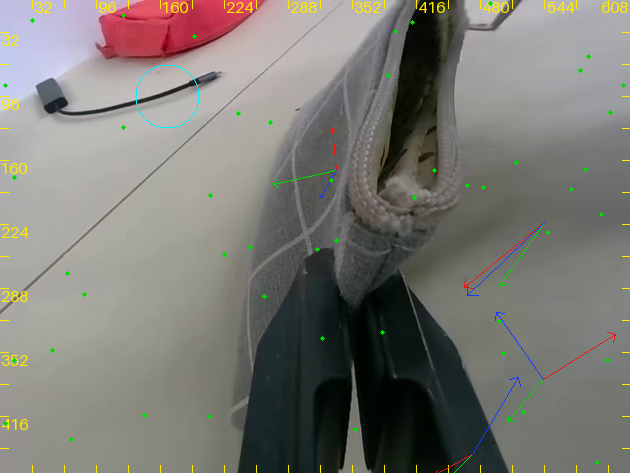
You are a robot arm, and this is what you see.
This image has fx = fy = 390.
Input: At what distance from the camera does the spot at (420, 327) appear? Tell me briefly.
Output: Close to 0.066 meters.
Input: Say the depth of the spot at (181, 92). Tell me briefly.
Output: The camera is 0.396 meters from the spot at (181, 92).
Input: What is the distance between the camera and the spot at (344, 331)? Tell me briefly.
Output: I'd say 0.065 meters.
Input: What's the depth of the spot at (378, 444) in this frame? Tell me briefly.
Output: About 0.064 meters.
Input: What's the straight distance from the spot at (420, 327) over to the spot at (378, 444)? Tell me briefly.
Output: ~0.021 meters
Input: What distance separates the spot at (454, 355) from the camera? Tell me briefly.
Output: Approximately 0.063 meters.
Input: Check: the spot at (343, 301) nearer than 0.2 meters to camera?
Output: yes
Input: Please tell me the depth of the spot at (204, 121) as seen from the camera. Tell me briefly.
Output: Roughly 0.336 meters from the viewpoint.
